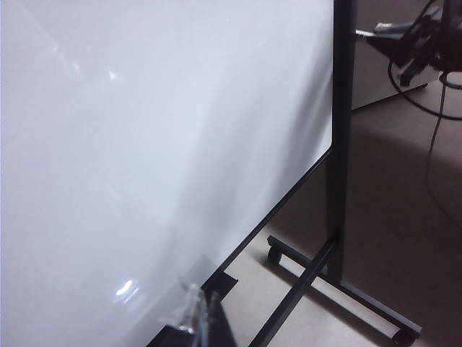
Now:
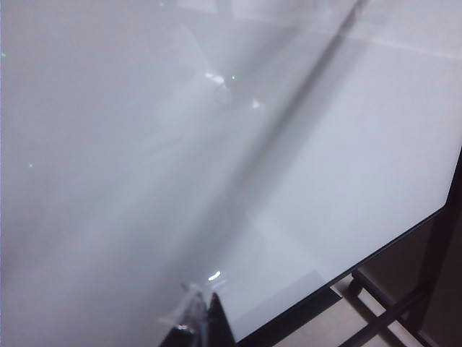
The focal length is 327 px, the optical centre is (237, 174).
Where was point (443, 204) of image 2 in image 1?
[330, 144]
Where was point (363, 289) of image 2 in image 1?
[282, 255]
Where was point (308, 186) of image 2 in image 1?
[133, 145]
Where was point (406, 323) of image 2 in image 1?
[328, 277]
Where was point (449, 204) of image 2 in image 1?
[335, 143]
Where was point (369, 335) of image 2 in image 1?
[292, 302]
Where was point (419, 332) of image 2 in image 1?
[341, 283]
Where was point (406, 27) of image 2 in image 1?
out of view
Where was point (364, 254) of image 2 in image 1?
[255, 221]
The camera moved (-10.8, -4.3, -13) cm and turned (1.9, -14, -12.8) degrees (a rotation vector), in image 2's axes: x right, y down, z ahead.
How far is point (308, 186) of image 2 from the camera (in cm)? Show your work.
Match in image 1: (133, 145)
Lens distortion: small
Without the rotation = (133, 145) rotated by (-1.9, 14, 12.8) degrees = (223, 144)
Shift in x = 223 - 308 = -85 px
Pixels from centre = 223 - 237 = -14 px
Depth = (focal length * move right - pixels from centre * move ahead) / shift = (327 * (-10.8) - (-14) * (-13)) / (-85) = (-3531.6 - 182) / (-85) = -3713.6 / (-85) = 43.7 cm
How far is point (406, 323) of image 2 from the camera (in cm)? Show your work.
Match in image 1: (328, 277)
Lens distortion: small
Without the rotation = (328, 277) rotated by (-1.9, 14, 12.8) degrees = (393, 329)
Shift in x = 393 - 406 = -13 px
Pixels from centre = 393 - 237 = 156 px
Depth = (focal length * move right - pixels from centre * move ahead) / shift = (327 * (-10.8) - 156 * (-13)) / (-13) = (-3531.6 - (-2028)) / (-13) = -1503.6 / (-13) = 115.7 cm
